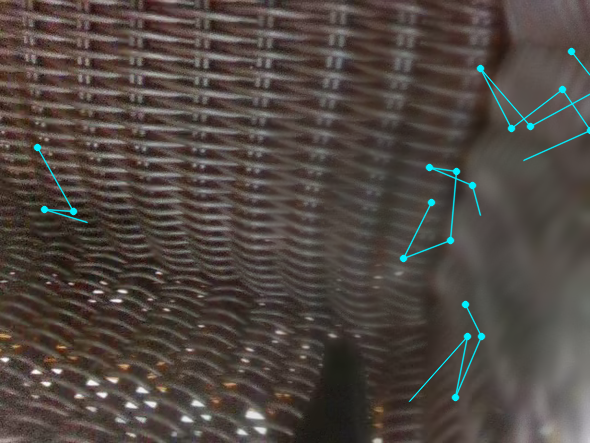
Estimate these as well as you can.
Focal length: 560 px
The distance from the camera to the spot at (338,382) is 101 millimeters.
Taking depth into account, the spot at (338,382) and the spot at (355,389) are 3 millimeters apart.
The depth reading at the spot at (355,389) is 100 millimeters.
